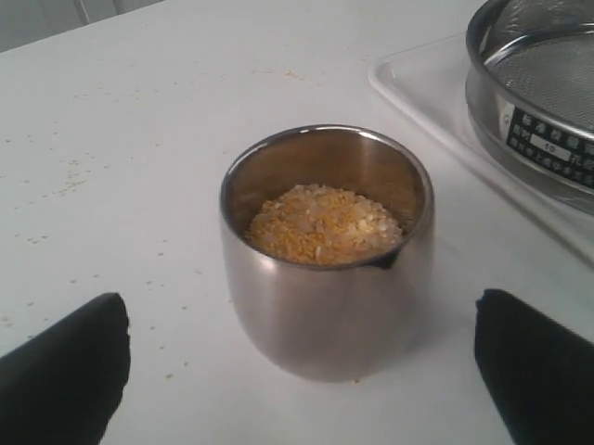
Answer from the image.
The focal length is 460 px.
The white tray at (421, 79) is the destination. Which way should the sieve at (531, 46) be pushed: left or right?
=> left
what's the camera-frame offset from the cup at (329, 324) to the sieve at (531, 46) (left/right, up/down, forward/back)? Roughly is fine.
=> right: 0.16 m; up: 0.15 m; forward: 0.19 m
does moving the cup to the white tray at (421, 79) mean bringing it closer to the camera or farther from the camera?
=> farther
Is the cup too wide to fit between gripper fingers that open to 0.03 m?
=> yep
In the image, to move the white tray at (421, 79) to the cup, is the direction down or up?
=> down
